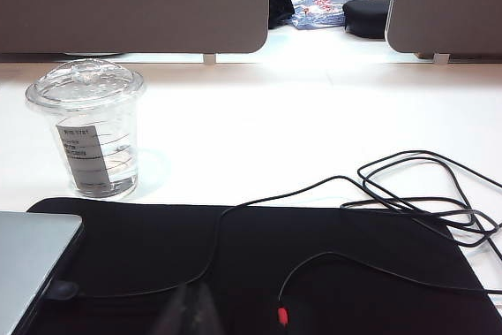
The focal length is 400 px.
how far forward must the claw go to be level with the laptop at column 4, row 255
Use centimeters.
Approximately 13.4 cm
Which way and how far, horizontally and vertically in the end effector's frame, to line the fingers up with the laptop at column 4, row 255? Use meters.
Left 0.153 m; down 0.130 m
